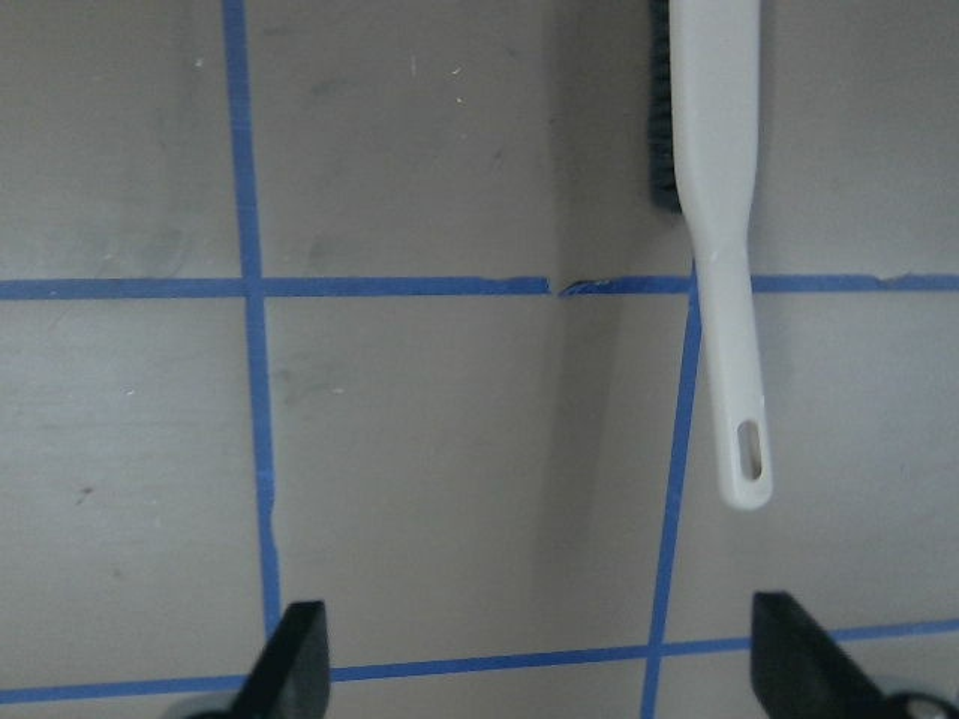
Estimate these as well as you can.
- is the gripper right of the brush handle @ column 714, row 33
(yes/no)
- no
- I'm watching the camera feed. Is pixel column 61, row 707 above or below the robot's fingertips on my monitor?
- below
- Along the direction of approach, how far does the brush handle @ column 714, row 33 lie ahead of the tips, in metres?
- ~0.157 meters
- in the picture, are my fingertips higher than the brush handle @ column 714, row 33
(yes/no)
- no
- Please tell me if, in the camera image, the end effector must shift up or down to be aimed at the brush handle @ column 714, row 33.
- up
